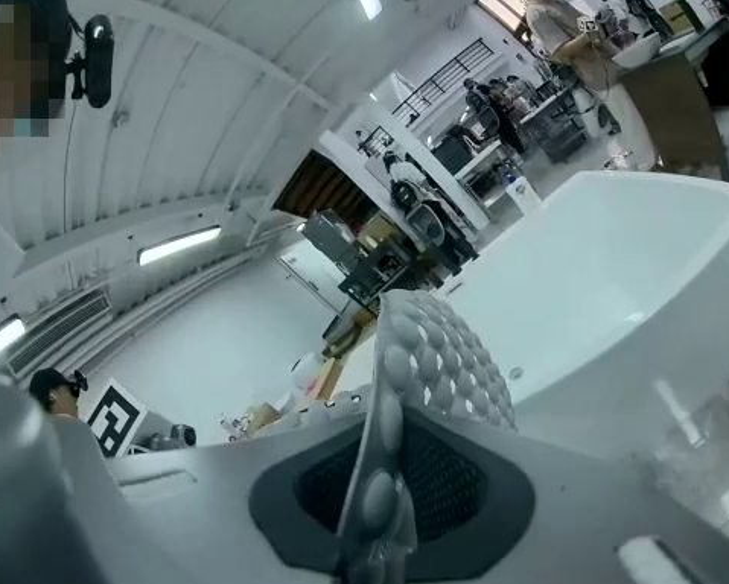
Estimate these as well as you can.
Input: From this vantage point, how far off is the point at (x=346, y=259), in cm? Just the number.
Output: 357.5
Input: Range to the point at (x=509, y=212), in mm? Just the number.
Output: 2399
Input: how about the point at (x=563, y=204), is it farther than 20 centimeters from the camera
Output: yes
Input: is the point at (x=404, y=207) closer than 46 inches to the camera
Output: no
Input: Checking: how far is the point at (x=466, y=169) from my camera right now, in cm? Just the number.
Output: 243.0
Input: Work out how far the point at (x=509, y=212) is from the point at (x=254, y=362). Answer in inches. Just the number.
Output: 164.9
